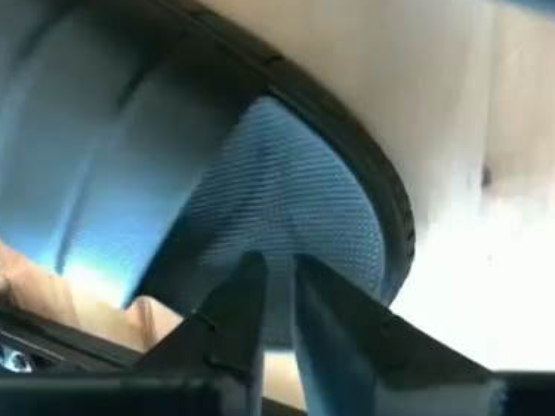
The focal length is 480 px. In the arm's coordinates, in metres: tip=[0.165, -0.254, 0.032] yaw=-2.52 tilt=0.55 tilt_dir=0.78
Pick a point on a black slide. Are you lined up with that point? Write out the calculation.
Black slide: at (207, 205)
Where the gripper would land: (352, 204)
Error right in the image: about -0.036 m
Error up in the image: about 0.001 m
Image right, in the arm's axes = (cos(yaw), sin(yaw)) = (cos(-2.52), sin(-2.52)) = (-0.813, -0.582)
Image up, in the arm's axes = (-sin(yaw), cos(yaw)) = (0.582, -0.813)
Move = error right * image right + error up * image up = -0.036 * (-0.813, -0.582) + 0.001 * (0.582, -0.813) = (0.030, 0.020) m
Target = tip + move = (0.165, -0.254) + (0.030, 0.020) = (0.195, -0.234) m
Distance to move = sqrt(0.030^2 + 0.020^2) = 0.036 m
Lined up (within 0.02 m)? 0.036 >= 0.02, so no
